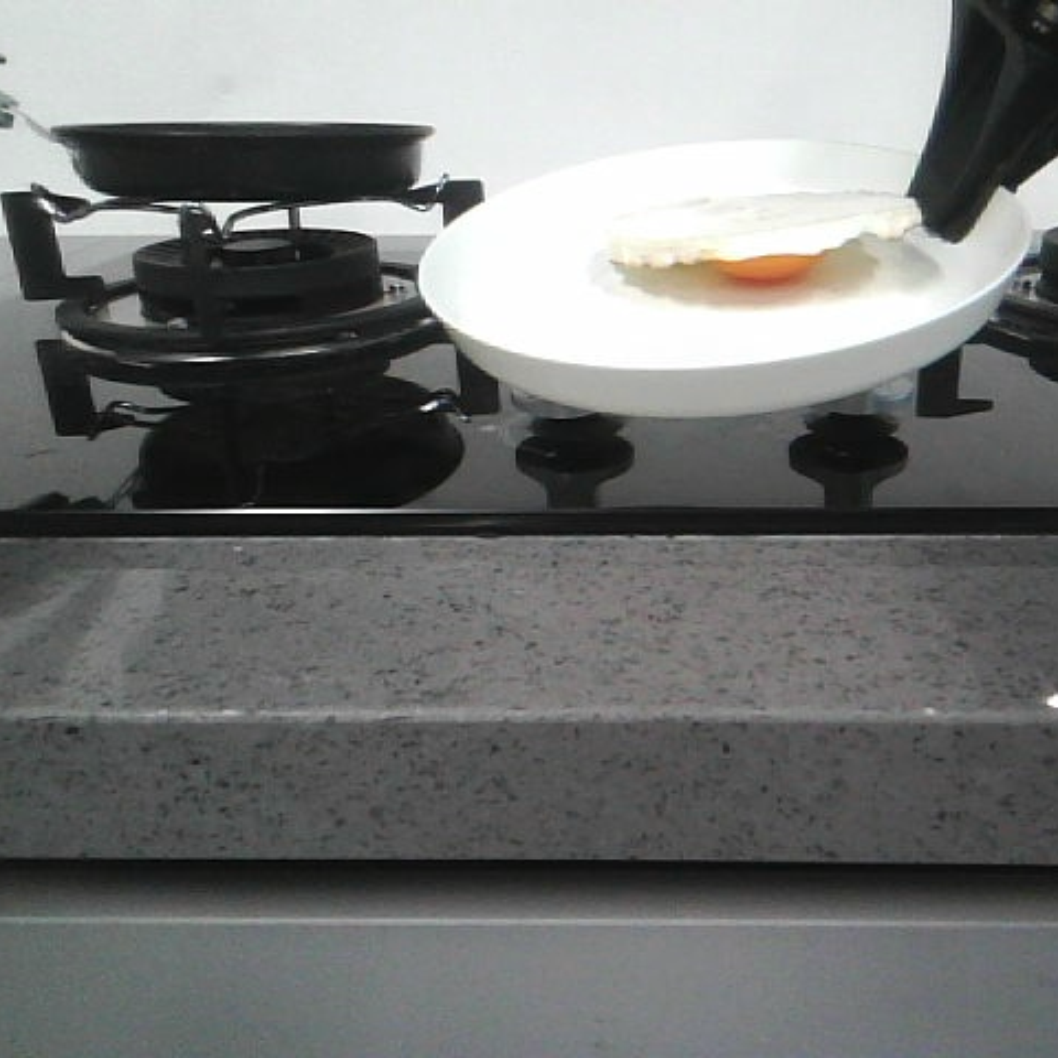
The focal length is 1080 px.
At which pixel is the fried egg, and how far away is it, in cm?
(754, 236), 30.4 cm
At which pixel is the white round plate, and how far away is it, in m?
(519, 261), 0.376 m
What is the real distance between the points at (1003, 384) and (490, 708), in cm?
66.8
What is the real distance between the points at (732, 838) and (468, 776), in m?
0.06
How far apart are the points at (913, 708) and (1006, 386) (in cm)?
63.7
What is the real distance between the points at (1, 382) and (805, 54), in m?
0.66
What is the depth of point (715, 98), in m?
0.75
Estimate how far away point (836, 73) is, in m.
0.74
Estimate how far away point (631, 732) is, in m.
0.23
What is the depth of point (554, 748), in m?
0.24
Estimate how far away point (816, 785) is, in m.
0.24
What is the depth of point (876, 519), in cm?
30.9
